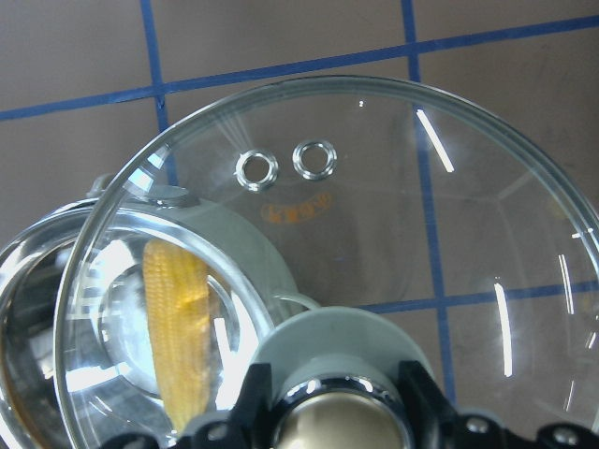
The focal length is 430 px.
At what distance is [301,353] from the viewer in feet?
0.485

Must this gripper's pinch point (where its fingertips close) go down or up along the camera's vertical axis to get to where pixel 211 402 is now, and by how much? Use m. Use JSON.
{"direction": "down", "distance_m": 0.070}

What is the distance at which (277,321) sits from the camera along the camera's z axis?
0.288 m

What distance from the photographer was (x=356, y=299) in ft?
1.270

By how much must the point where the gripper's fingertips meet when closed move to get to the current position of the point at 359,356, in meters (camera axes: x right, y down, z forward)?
(0.008, -0.014, -0.013)

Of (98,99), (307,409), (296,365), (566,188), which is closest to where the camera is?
(307,409)

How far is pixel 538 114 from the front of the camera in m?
0.390

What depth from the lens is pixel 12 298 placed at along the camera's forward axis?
32.5 centimetres

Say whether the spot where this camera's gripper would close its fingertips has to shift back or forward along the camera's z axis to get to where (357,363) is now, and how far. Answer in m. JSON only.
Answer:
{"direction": "back", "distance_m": 0.018}

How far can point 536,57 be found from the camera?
1.266ft

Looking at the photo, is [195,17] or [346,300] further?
[195,17]

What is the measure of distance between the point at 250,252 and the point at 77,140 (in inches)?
10.59

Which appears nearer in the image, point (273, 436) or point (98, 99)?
point (273, 436)

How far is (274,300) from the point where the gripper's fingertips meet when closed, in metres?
0.134

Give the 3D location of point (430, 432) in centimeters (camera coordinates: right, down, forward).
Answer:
(3.6, 6.0, 12.2)

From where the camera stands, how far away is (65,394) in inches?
7.54

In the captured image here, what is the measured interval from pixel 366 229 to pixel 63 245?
9.28 inches

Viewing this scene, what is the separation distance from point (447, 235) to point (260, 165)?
0.765ft

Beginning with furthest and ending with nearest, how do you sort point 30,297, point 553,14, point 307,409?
point 553,14 > point 30,297 > point 307,409

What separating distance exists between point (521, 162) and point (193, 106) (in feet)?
1.035

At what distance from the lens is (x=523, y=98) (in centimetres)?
39.0

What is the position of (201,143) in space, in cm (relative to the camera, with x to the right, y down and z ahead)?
(-4.7, -3.6, 19.8)

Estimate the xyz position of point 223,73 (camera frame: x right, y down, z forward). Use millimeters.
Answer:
(-77, -140, 409)

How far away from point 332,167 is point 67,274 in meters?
0.146

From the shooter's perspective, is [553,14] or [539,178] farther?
[553,14]

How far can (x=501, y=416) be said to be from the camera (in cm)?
36.4

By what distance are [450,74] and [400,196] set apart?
131 millimetres
